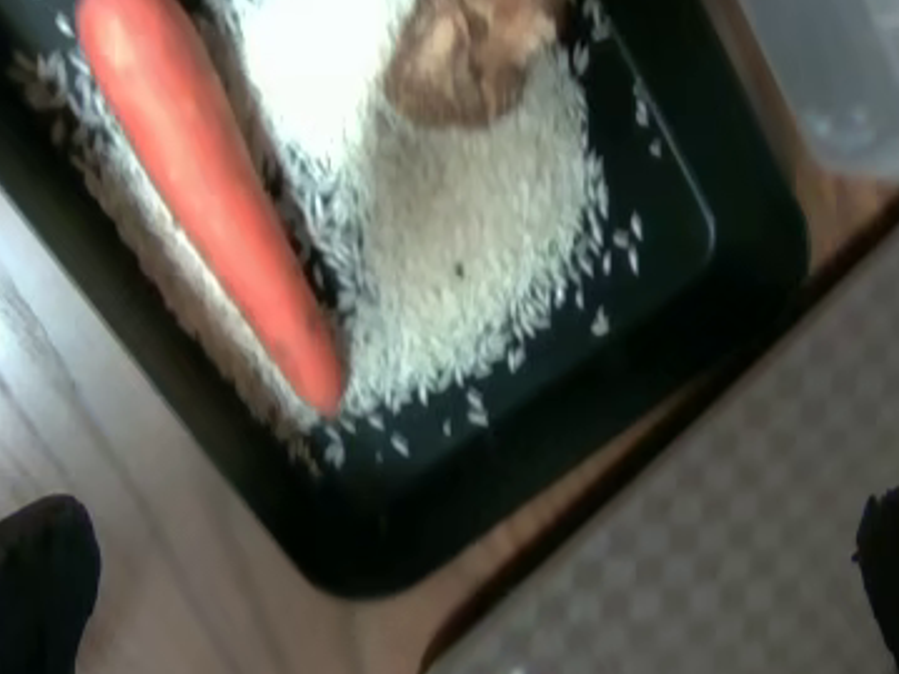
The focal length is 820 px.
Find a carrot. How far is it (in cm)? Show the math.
Pixel: (156, 73)
Edges: (176, 217), (257, 177)
Apparent size = √((257 - 176)² + (217 - 177)²) = 90 px
True size ≈ 2.4 cm
Distance from the camera = focal length × true size / apparent size = 820 × 2.4 / 90 = 21.9 cm
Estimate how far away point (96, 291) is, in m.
0.22
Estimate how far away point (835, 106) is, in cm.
27.2
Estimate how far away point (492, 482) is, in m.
0.26
